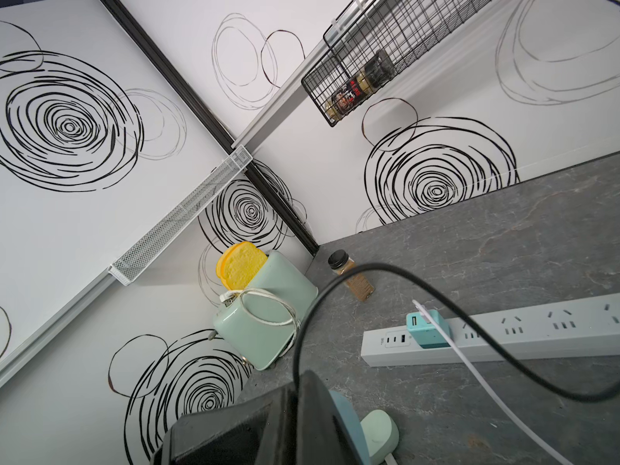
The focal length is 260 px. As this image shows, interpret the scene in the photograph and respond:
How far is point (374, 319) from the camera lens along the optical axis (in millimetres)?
534

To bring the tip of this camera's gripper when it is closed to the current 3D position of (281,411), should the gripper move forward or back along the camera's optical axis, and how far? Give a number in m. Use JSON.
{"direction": "back", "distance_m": 0.022}

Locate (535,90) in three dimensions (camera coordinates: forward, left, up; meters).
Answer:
(0.474, -0.376, 0.224)

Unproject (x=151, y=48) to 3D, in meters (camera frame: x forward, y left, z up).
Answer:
(0.652, 0.421, 0.455)

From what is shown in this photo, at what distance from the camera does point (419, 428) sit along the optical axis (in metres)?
0.34

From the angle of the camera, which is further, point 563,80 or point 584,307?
point 563,80

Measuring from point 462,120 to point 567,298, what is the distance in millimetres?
343

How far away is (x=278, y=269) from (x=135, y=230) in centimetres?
34.6

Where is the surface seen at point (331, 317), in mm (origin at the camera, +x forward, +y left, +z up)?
(581, -44, -175)

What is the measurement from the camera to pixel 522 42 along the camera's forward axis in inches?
17.81

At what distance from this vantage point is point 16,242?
41.8 cm

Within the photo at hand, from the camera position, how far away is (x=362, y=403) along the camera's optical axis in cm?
39.0

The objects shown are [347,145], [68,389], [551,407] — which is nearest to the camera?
[551,407]

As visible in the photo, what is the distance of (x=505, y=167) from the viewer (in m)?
0.54

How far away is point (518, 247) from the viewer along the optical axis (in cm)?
45.0

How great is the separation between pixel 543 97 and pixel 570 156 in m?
0.11

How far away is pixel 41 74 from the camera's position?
47.7cm

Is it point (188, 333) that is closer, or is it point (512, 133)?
point (512, 133)

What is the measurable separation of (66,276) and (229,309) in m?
0.33

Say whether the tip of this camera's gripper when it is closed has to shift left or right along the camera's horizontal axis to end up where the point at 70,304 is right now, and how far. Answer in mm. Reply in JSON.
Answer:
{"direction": "left", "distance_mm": 447}

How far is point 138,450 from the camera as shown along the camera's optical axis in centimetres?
50.4

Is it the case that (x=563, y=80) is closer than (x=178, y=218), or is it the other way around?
(x=563, y=80)

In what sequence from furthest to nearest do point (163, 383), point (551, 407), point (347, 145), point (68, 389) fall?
point (347, 145) → point (163, 383) → point (68, 389) → point (551, 407)

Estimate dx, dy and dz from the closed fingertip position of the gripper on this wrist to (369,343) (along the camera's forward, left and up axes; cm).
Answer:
(34.8, -10.5, -12.0)

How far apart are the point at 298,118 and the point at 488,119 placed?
0.44m

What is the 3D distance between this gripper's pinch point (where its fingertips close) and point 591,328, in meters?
0.35

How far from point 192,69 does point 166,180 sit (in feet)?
1.10
